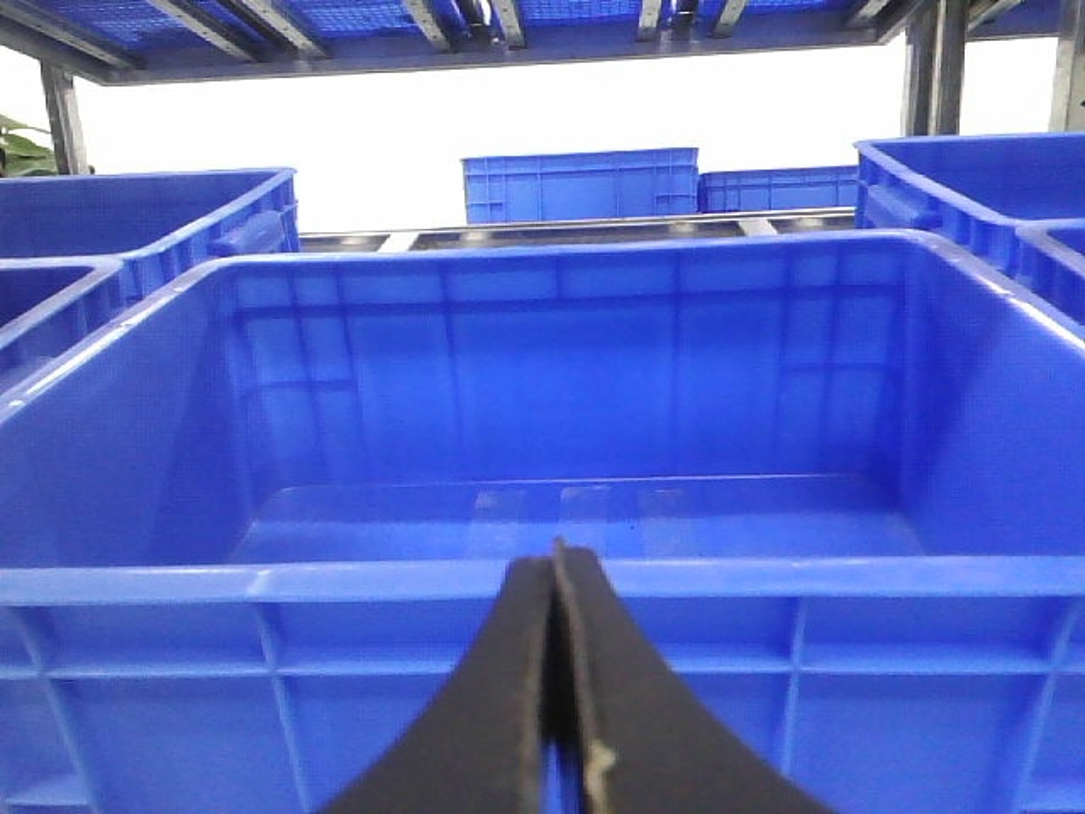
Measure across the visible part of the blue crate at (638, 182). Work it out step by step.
Actual size ≈ 40.0 cm
Opposite edges: (466, 191), (696, 181)
Size in pixels = √((696 − 466)² + (191 − 181)²) = 230 px
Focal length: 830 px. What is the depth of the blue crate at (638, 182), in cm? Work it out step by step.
Distance from the camera = focal length × actual size ÷ size in pixels = 830 × 40.0 ÷ 230 = 144.3 cm
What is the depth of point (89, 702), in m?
0.231
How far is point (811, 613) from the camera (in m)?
0.207
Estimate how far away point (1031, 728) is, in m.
0.218
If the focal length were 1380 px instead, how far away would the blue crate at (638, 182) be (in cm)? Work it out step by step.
Distance from the camera = focal length × actual size ÷ size in pixels = 1380 × 40.0 ÷ 230 = 240.0 cm
